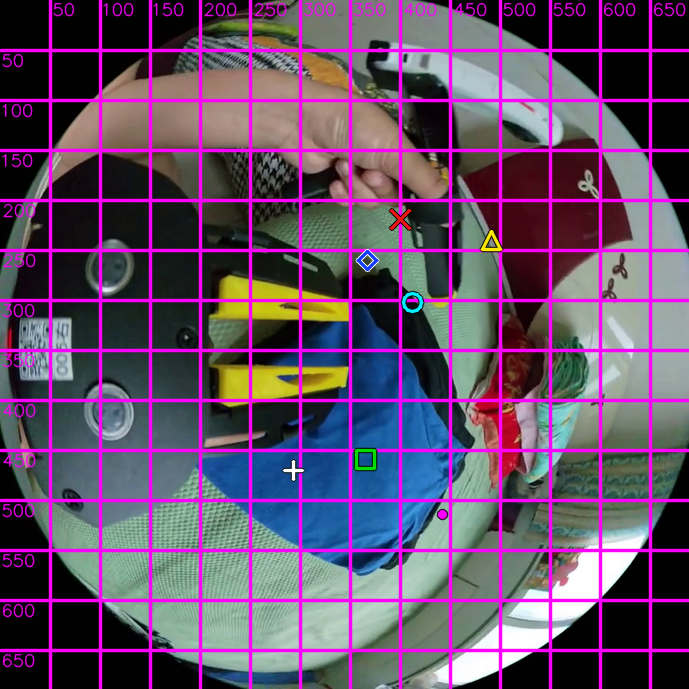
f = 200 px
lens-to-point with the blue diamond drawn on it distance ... 284 mm
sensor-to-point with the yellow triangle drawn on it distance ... 505 mm
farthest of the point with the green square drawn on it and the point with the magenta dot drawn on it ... the point with the magenta dot drawn on it
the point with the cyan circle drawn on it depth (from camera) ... 260 mm
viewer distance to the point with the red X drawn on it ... 324 mm
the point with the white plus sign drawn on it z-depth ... 173 mm
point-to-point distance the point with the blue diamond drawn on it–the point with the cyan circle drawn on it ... 94 mm
